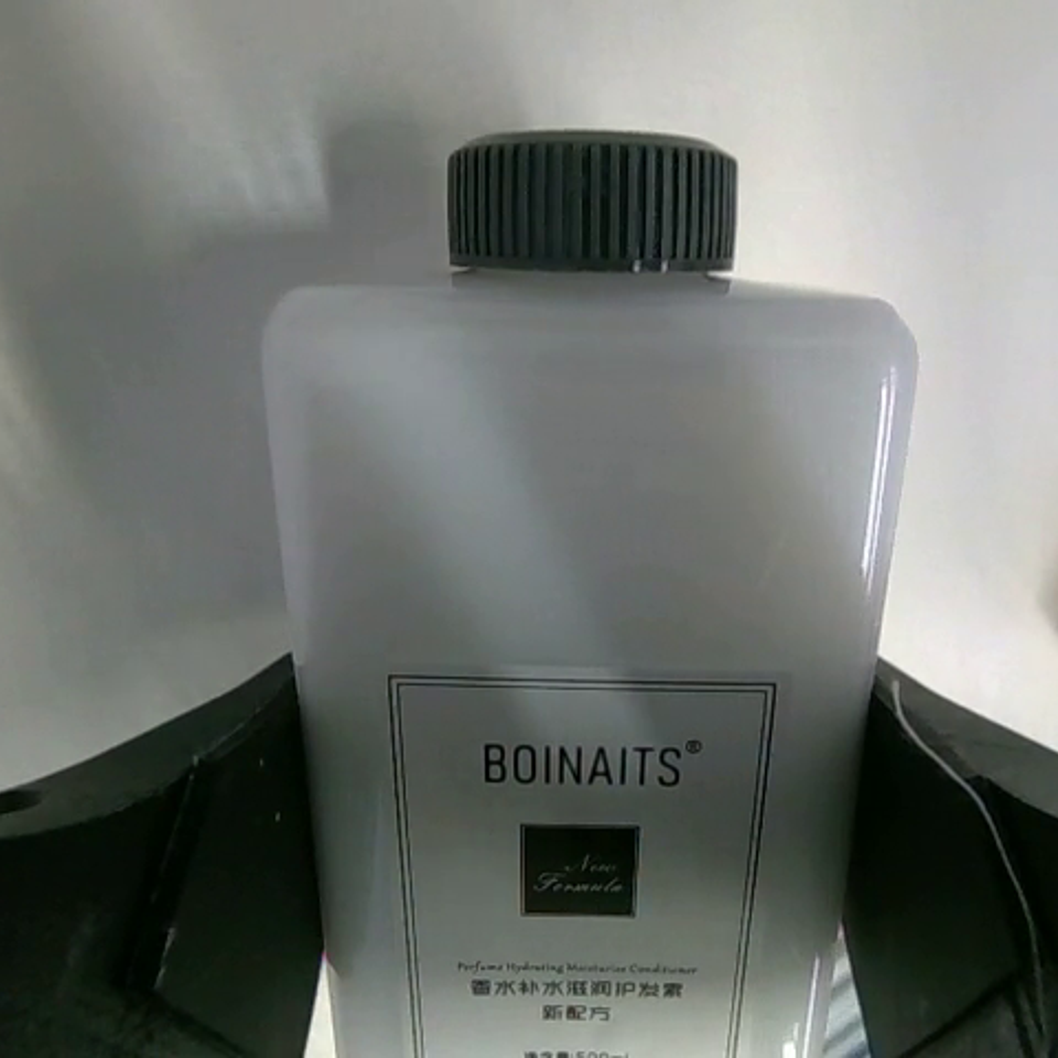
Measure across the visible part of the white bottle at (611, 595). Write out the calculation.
True size ≈ 7.0 cm
Endpoints: (289, 595), (882, 595)
Size in the image = 882 - 289 = 593 px
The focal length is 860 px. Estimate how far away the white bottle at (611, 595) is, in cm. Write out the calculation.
Distance = focal length · true size / size in the image = 860 · 7.0 / 593 = 10.2 cm
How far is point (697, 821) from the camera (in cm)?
10.5
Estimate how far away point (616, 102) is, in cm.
15.0
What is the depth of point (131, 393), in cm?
13.3
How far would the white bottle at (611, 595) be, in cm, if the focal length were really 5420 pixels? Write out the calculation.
Distance = focal length · true size / size in the image = 5420 · 7.0 / 593 = 64.0 cm
